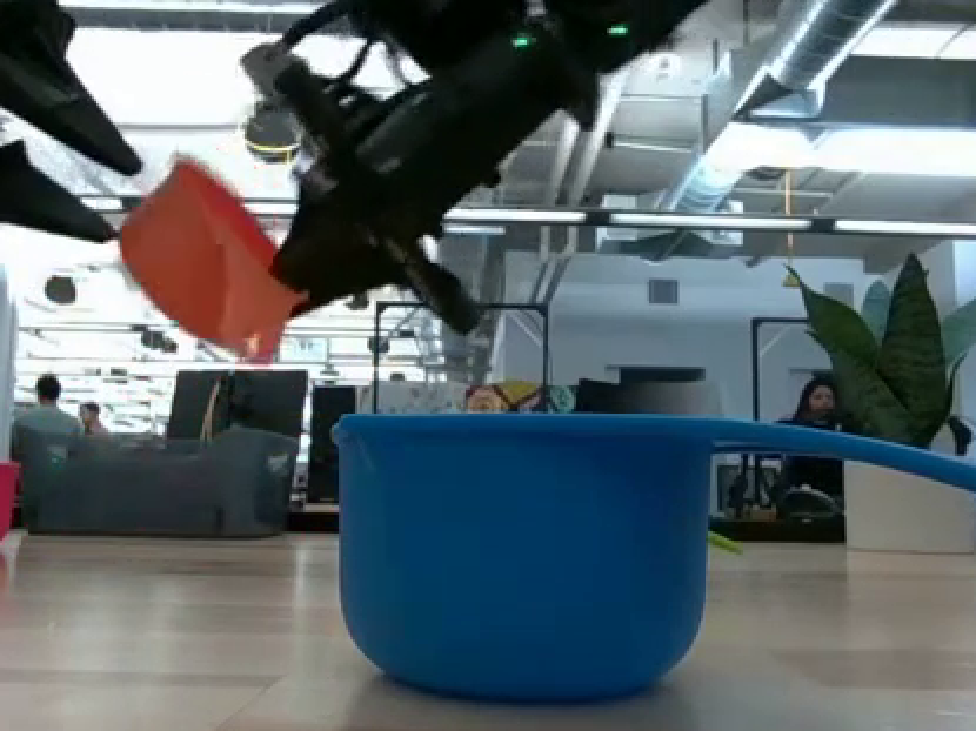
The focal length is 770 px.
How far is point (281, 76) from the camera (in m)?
0.32
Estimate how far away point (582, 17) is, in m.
0.39
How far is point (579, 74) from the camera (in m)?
0.40
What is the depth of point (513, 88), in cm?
39.0
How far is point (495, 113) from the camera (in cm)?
39.0
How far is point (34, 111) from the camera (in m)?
0.31
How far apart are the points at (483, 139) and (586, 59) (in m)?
0.07
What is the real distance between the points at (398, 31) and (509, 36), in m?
0.06
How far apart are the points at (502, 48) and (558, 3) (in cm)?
3.5
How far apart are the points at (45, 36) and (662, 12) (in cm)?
29.8
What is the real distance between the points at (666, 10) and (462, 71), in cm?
11.9
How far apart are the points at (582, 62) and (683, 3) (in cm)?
6.8
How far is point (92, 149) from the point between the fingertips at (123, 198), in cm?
2.6
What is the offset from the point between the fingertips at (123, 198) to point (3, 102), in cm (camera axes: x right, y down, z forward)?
-2.9, -2.7, -3.9
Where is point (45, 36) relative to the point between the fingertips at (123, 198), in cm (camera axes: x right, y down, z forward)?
-2.2, -6.1, -2.2
